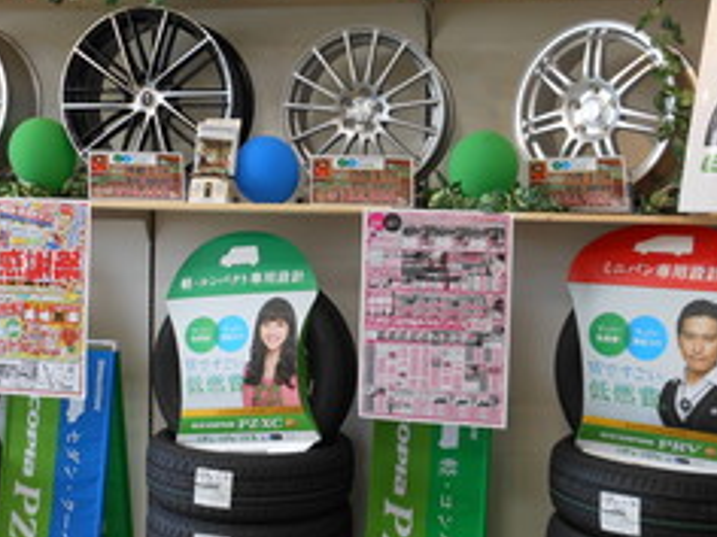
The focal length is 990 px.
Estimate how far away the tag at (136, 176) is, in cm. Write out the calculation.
Opposite edges: (87, 175), (186, 177)
Actual span ≈ 25.4 cm
Span in the image = sqrt((186 - 87)^2 + (177 - 175)^2) = 99 px
Depth = focal length * actual span / span in the image = 990 * 25.4 / 99 = 254.0 cm
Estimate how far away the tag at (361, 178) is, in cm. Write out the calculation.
Opposite edges: (307, 179), (414, 182)
Actual span ≈ 26.1 cm
Span in the image = sqrt((414 - 307)^2 + (182 - 179)^2) = 107 px
Depth = focal length * actual span / span in the image = 990 * 26.1 / 107 = 241.5 cm
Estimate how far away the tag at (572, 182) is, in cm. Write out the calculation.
Opposite edges: (527, 183), (628, 183)
Actual span ≈ 26.2 cm
Span in the image = 628 - 527 = 101 px
Depth = focal length * actual span / span in the image = 990 * 26.2 / 101 = 256.8 cm
